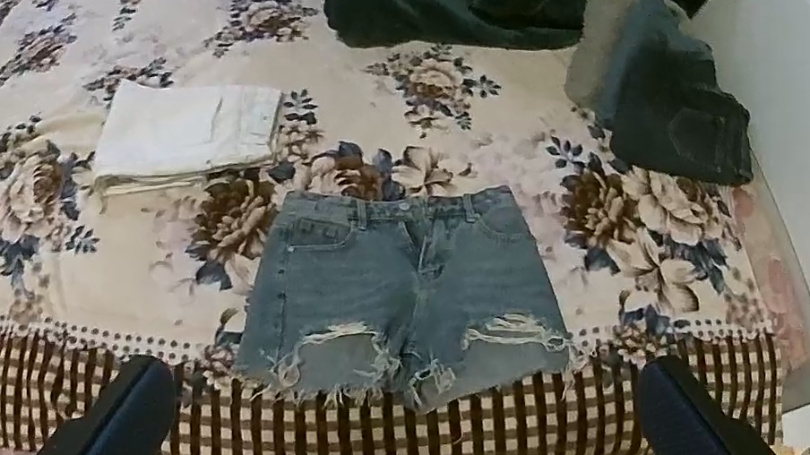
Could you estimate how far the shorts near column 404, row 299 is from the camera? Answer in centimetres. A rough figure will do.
Approx. 80 cm.
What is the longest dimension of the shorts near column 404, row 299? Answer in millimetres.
Approx. 466 mm.
